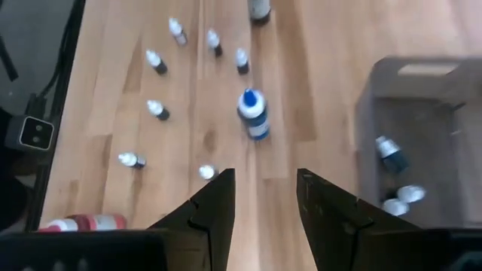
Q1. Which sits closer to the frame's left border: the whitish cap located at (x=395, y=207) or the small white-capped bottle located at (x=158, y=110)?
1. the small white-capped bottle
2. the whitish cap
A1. 1. the small white-capped bottle

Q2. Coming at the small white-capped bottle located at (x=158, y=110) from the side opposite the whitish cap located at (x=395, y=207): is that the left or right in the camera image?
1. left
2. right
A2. 1. left

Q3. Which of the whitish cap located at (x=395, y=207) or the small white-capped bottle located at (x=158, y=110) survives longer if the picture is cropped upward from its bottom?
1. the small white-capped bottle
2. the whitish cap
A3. 1. the small white-capped bottle

